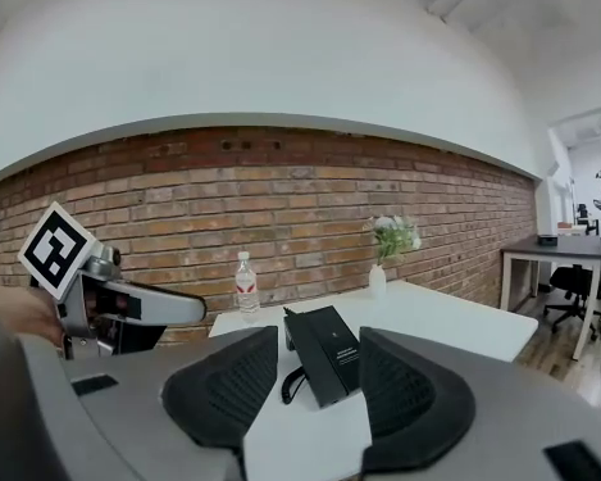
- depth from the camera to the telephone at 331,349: 332 millimeters
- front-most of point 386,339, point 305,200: Point 386,339
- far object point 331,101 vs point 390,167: Point 390,167
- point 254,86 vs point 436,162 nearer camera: Point 254,86
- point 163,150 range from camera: 628 millimeters
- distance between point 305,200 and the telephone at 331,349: 559 millimeters
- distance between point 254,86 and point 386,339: 780 millimeters
